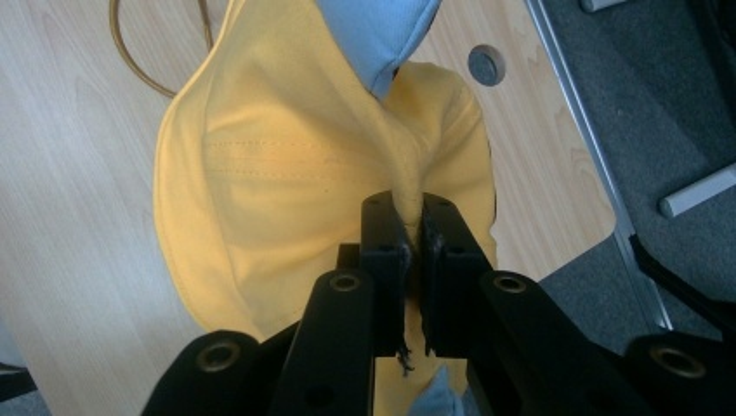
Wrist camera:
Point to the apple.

not in frame

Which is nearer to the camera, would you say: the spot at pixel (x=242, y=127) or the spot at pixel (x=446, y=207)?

the spot at pixel (x=446, y=207)

